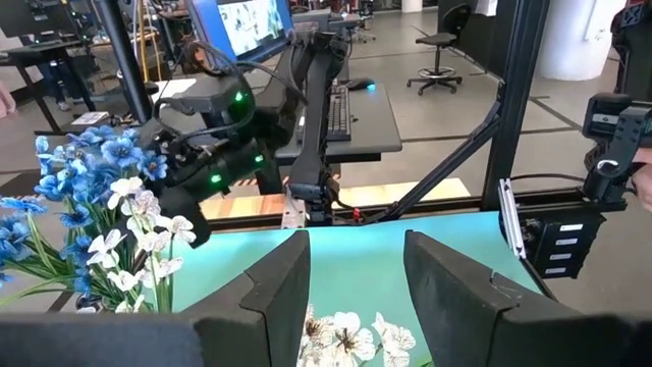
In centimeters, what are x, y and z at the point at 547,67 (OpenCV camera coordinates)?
(258.9, -140.7, 386.6)

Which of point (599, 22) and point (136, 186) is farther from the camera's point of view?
point (599, 22)

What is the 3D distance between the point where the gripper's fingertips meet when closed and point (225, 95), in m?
0.295

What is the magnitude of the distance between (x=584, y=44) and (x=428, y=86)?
168.2 centimetres

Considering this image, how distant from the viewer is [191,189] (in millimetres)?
373

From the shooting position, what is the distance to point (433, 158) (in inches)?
105.78

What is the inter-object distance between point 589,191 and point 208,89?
787 mm

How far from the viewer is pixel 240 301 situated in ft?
0.201

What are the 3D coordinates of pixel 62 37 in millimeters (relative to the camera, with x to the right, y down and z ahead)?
(-2674, -1500, 3277)

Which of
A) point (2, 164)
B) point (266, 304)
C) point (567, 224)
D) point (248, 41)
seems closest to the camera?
point (266, 304)

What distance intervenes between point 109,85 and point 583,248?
4812mm

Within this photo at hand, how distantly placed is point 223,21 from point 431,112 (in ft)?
9.702

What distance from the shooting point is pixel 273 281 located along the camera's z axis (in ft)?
0.229

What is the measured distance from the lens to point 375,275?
1.945ft

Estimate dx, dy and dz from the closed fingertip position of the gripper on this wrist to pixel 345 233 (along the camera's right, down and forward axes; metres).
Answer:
(0.024, 0.076, 0.556)

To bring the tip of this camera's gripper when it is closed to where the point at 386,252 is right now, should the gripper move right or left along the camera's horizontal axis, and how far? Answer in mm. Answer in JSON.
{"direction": "right", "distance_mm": 101}

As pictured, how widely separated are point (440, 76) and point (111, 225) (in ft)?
14.483

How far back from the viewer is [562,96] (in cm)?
362.6

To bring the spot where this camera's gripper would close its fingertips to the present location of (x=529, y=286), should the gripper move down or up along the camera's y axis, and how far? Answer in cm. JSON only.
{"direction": "down", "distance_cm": 15.0}

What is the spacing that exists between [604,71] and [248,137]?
521.5cm

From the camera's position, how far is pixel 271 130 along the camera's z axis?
434mm

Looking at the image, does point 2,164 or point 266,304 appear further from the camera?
point 2,164

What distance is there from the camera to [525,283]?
1.827ft

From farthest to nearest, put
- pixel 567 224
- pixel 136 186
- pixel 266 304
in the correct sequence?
1. pixel 567 224
2. pixel 136 186
3. pixel 266 304

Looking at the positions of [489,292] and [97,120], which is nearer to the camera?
[489,292]

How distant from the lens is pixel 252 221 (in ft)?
2.438

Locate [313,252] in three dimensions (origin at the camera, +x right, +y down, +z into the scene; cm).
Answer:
(-3.1, 12.9, 65.3)
